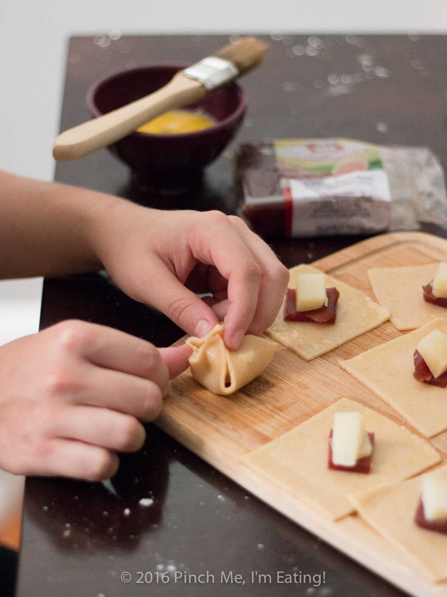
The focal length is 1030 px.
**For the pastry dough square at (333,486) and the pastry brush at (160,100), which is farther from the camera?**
The farther one is the pastry brush.

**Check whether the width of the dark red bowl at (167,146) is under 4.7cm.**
No

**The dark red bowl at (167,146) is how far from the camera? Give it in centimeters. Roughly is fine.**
I'd say 70cm.

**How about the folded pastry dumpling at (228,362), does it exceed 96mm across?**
No

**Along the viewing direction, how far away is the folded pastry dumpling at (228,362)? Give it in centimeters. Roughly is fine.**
That's 57cm.

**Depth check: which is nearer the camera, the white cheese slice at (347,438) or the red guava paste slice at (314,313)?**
That's the white cheese slice.

